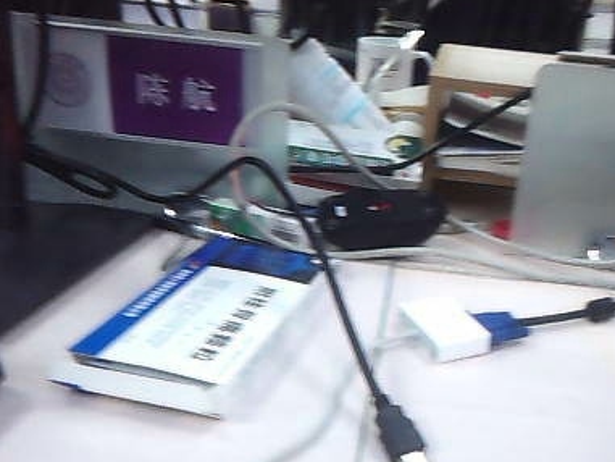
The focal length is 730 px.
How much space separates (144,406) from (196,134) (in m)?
0.268

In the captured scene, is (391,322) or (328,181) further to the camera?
(328,181)

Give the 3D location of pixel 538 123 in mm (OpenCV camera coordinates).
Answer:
(182, -85, 570)

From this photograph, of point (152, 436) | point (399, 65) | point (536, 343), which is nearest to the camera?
point (152, 436)

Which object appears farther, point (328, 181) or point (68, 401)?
point (328, 181)

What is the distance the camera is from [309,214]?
60.5 cm

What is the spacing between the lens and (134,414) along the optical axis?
0.396 meters

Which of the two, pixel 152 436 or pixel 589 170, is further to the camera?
pixel 589 170

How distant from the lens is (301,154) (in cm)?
64.9

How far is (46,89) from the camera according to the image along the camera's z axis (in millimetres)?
618

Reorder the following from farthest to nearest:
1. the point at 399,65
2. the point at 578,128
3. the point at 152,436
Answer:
the point at 399,65 > the point at 578,128 > the point at 152,436

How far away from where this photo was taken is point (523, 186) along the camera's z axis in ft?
1.948

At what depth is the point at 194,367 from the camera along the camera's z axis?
15.76 inches

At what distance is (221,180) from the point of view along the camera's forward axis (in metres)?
0.610

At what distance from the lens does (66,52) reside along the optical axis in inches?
23.70

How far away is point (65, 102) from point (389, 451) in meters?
0.408

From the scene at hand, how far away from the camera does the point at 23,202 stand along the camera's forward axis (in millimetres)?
613

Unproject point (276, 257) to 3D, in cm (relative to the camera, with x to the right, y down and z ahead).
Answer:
(-2.2, 1.9, 53.4)

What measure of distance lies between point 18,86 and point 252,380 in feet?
1.079

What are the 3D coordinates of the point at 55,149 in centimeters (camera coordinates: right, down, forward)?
(-20.8, -6.7, 64.5)

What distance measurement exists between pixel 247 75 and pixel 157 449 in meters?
0.314

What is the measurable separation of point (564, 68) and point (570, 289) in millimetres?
169

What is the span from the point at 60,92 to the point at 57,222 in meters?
0.103
